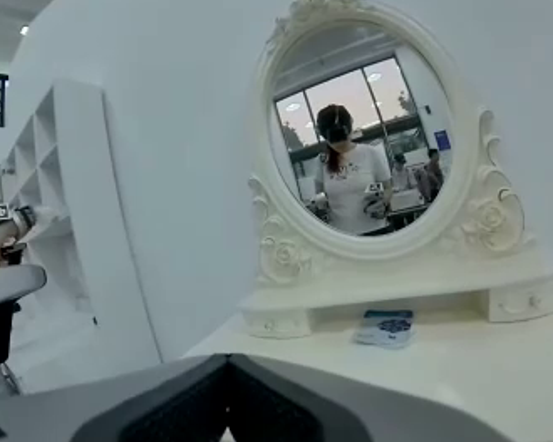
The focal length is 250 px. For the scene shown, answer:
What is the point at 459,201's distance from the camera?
523 millimetres

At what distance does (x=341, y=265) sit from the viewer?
64.3cm

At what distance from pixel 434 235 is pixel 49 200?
4.917 feet

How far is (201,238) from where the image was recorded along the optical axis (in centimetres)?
85.2

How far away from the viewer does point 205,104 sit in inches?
30.94

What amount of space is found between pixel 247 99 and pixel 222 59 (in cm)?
20.3

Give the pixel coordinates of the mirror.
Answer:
(359, 154)

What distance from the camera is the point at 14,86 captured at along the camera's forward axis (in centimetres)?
168.0

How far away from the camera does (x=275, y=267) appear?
0.702 metres

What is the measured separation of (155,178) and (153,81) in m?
0.404

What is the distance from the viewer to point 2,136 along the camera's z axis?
6.060 feet

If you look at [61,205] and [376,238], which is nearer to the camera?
[376,238]

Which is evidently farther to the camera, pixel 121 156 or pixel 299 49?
pixel 121 156

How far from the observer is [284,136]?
0.695m

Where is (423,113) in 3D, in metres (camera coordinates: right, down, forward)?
(0.362, -0.258, 0.570)

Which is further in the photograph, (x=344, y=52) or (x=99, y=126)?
(x=99, y=126)

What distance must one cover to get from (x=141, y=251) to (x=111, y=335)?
384 mm

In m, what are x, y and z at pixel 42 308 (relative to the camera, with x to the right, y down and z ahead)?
(-1.439, 0.563, 1.117)
